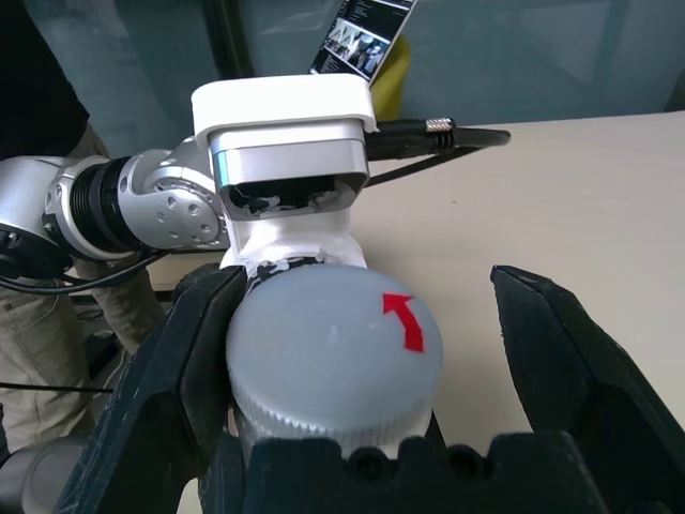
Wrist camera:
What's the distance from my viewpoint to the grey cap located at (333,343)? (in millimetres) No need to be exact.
90 millimetres
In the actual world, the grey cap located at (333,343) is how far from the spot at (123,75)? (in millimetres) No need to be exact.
1085 millimetres
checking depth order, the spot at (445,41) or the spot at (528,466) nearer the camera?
The spot at (528,466)
